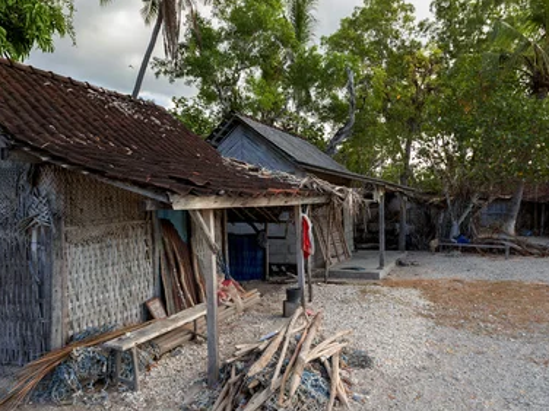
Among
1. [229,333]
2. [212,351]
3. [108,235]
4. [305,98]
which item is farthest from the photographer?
[305,98]

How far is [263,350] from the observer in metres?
5.20

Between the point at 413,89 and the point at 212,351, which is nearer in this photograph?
the point at 212,351

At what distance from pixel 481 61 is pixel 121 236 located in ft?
64.7

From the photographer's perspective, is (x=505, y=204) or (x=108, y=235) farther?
(x=505, y=204)

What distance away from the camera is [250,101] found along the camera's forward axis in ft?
73.2

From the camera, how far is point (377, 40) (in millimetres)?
26035

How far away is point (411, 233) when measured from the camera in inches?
825

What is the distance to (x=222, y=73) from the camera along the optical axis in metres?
22.5

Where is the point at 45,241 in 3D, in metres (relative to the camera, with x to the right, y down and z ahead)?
(-2.78, 0.44, 5.45)

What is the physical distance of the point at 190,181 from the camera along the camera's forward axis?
4.98 meters

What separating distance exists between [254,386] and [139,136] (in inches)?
189

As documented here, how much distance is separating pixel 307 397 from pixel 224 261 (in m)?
4.75

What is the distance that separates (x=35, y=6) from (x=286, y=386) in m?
7.14

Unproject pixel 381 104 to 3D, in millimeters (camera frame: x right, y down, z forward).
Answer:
(5978, -5631, 25005)

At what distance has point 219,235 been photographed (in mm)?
9371

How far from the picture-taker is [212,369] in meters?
5.13

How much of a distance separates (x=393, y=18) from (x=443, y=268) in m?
16.8

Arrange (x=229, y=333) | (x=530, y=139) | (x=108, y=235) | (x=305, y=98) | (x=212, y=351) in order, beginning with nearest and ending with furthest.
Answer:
(x=212, y=351), (x=108, y=235), (x=229, y=333), (x=530, y=139), (x=305, y=98)

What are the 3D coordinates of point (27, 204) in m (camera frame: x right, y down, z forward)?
(-3.03, -0.01, 5.51)

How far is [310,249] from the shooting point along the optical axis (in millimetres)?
8688

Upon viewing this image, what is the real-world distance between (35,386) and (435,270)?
1252 cm

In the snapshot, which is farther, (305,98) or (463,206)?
(305,98)
